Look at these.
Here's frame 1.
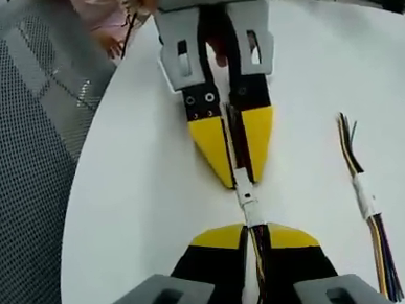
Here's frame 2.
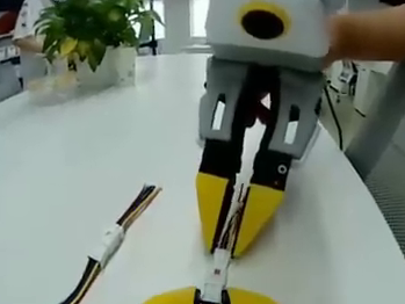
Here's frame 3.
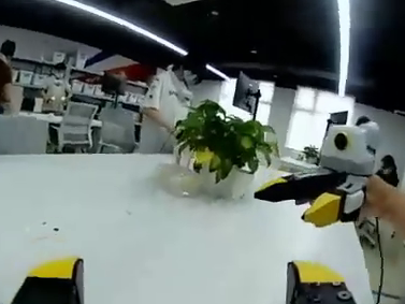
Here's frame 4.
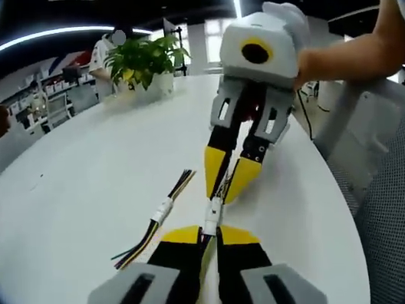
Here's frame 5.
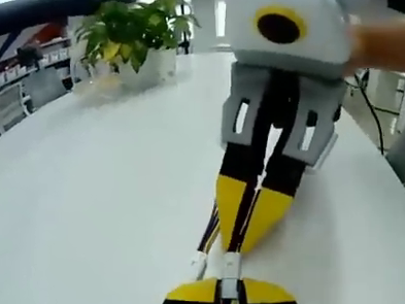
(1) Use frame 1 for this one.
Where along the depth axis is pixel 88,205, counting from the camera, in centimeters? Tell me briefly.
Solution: Roughly 15.8 cm from the viewpoint.
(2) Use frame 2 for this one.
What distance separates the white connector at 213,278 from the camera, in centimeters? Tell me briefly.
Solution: Depth: 12.6 cm.
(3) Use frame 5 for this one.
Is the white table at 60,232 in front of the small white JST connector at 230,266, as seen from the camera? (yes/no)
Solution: no
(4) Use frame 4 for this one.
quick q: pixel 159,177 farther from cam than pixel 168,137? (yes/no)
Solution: no
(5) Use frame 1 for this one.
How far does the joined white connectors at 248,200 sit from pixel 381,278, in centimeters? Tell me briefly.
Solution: That's roughly 10.5 cm.
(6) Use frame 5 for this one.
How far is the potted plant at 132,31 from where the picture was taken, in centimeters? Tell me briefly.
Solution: Around 54.6 cm.
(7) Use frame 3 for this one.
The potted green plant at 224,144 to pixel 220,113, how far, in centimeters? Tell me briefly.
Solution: Roughly 11.9 cm.
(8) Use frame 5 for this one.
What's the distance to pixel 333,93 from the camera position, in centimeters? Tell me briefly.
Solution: The depth is 12.0 cm.
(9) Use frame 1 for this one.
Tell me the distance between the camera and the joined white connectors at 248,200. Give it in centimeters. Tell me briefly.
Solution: Roughly 14.2 cm from the viewpoint.
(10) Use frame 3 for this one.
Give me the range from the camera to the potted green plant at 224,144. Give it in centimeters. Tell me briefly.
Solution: 75.6 cm.
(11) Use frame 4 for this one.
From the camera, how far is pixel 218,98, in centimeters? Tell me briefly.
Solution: That's 16.7 cm.
